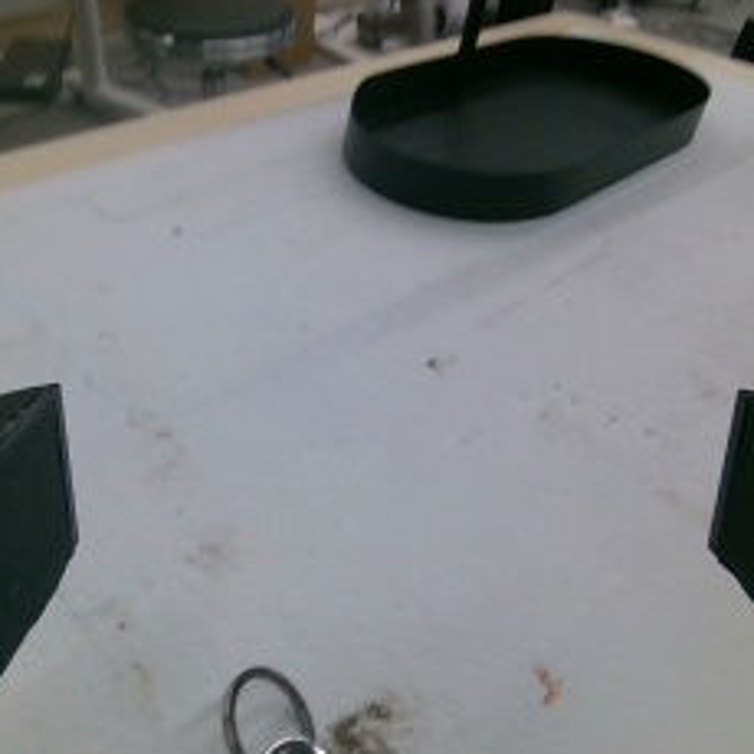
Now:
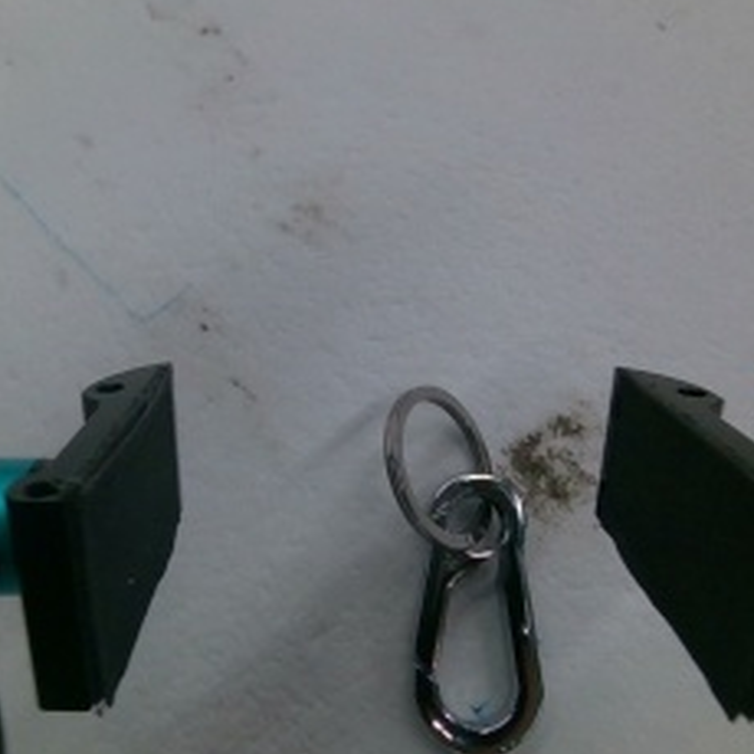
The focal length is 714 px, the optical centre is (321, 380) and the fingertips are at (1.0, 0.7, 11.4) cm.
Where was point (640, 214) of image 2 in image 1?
[443, 560]
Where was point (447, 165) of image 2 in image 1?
[310, 523]
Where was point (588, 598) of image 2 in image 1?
out of view
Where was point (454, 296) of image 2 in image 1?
[303, 610]
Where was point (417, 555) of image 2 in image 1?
out of view
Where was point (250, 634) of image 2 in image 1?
out of view
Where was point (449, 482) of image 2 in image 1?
[277, 743]
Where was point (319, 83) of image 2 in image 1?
[231, 469]
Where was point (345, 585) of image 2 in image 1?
out of view
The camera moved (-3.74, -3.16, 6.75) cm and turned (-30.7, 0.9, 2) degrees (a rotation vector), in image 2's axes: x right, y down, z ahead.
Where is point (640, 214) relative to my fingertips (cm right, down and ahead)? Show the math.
Same point in image 1: (443, 560)
Lens distortion: small
Corrected for the turn = (443, 560) rotated by (30.7, -0.9, -2) degrees = (432, 164)
Disparity in x = 432 − 640 = -208 px
Pixels from centre = 432 − 321 = 111 px
Depth = (focal length × move right − pixels from centre × move ahead) ÷ disparity = (714 × (-3.74) − 111 × 6.75) ÷ (-208) = (-2670.36 − 749.25) ÷ (-208) = -3419.61 ÷ (-208) = 16.4 cm
Right of the camera = (x − centre x) × depth ÷ focal length = (640 − 321) × 16.4 ÷ 714 = 7.3 cm
Down from the camera = (y − centre y) × depth ÷ focal length = (214 − 380) × 16.4 ÷ 714 = -3.8 cm
Offset = (right, down, depth) − fingertips = (7.3, -3.8, 16.4) − (1.0, 0.7, 11.4) = (6.3, -4.5, 5.0) cm
If I closed now, would that point be between the fingertips? no
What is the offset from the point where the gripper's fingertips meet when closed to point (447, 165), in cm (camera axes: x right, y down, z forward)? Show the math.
Same point in image 1: (310, 523)
Lens distortion: small
Corrected for the turn = (310, 523) rotated by (30.7, -0.9, -2) degrees = (296, 130)
Disparity in x = 296 − 447 = -151 px
Pixels from centre = 296 − 321 = -25 px
Depth = (focal length × move right − pixels from centre × move ahead) ÷ disparity = (714 × (-3.74) − (-25) × 6.75) ÷ (-151) = (-2670.36 − (-168.75)) ÷ (-151) = -2501.61 ÷ (-151) = 16.6 cm
Right of the camera = (x − centre x) × depth ÷ focal length = (447 − 321) × 16.6 ÷ 714 = 2.9 cm
Down from the camera = (y − centre y) × depth ÷ focal length = (165 − 380) × 16.6 ÷ 714 = -5.0 cm
Offset = (right, down, depth) − fingertips = (2.9, -5.0, 16.6) − (1.0, 0.7, 11.4) = (1.9, -5.7, 5.2) cm
If I closed now, would that point be between the fingertips? no
